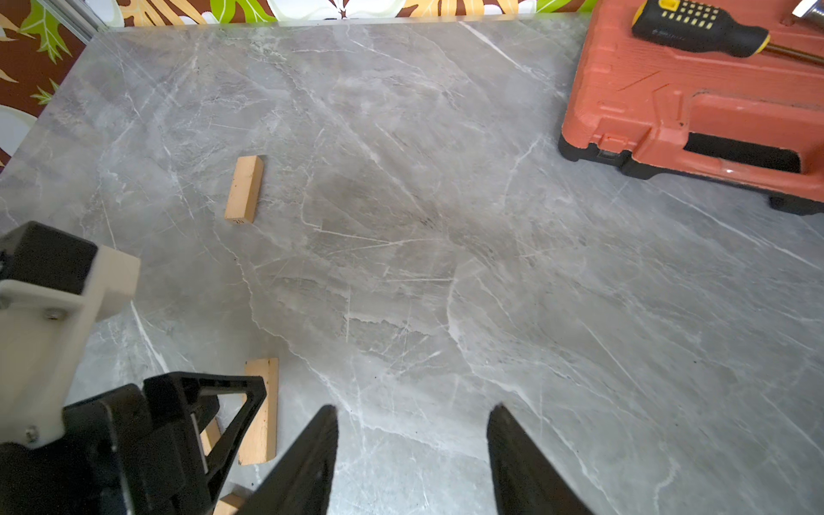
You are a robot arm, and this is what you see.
- tool tip to the screwdriver at (x=685, y=25), in tool frame
A) left by 22.1 cm, then up by 13.9 cm, then forward by 22.6 cm B) right by 22.1 cm, then down by 13.9 cm, then forward by 22.6 cm C) right by 22.1 cm, then up by 13.9 cm, then forward by 22.6 cm D) left by 22.1 cm, then down by 13.9 cm, then forward by 22.6 cm
- C
- In the approach direction, what's the distance between the fingertips and the yellow plank at (x=241, y=204)?
A) 37.2 cm B) 15.2 cm C) 23.8 cm D) 58.1 cm
- C
- Should you shift left or right to be lined up with the yellow plank at (x=241, y=204)?
A) right B) left
- B
